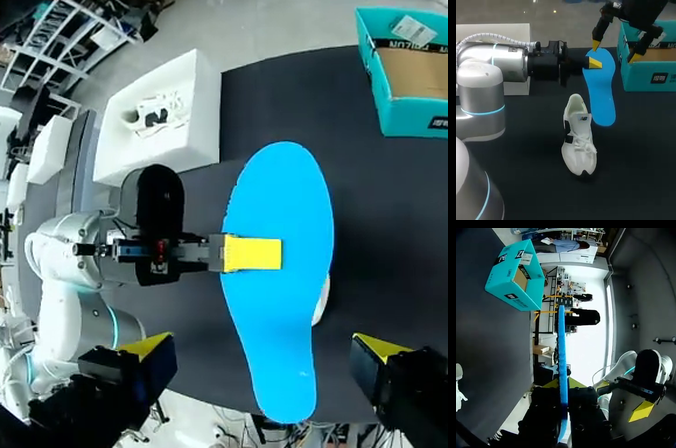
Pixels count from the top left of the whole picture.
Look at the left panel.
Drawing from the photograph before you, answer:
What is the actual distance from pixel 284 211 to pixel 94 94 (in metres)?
3.587

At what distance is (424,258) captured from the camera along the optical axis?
1.203 ft

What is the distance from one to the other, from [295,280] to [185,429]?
224.7 centimetres

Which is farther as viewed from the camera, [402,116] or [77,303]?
[402,116]

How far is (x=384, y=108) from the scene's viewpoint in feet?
1.158

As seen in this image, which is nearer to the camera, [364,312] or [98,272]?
[98,272]

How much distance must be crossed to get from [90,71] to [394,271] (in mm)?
4504

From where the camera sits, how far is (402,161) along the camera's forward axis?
40.3cm

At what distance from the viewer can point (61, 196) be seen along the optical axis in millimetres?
1124

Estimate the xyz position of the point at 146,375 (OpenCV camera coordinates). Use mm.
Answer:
(-33, 57, 79)

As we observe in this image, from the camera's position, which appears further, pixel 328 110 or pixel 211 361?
pixel 211 361

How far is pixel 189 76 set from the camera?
0.605 m

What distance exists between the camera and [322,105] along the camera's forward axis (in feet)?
1.635

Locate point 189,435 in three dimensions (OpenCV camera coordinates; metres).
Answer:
(-0.398, 1.810, 1.537)

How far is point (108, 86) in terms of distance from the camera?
8.248 ft

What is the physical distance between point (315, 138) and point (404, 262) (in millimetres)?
332

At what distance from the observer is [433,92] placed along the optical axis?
14.11 inches
